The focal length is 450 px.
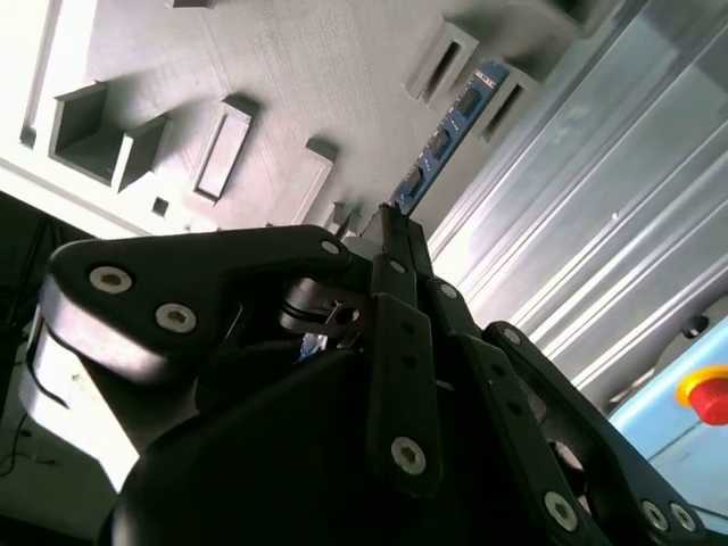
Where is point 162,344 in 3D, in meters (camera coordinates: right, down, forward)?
(-0.031, 0.012, 0.069)

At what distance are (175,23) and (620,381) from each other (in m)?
0.37

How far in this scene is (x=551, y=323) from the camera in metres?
0.31

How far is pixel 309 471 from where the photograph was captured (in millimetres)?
65

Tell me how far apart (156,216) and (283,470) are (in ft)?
0.83

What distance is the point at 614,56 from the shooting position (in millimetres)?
224

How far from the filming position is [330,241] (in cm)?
12.0

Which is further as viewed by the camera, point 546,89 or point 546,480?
point 546,89

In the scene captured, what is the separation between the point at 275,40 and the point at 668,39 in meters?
0.19

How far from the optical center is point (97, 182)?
221 mm

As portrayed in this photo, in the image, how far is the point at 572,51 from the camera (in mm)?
222

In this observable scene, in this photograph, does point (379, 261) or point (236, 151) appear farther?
point (236, 151)

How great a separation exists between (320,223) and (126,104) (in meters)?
0.12

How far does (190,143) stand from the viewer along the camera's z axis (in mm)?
248

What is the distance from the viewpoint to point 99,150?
0.23m

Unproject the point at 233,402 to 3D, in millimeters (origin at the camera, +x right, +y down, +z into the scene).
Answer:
(-21, 21, 72)

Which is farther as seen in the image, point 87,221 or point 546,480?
point 87,221

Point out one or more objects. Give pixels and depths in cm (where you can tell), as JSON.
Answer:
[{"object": "ram", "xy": [446, 127]}, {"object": "red button", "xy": [708, 394], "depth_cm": 26.7}]
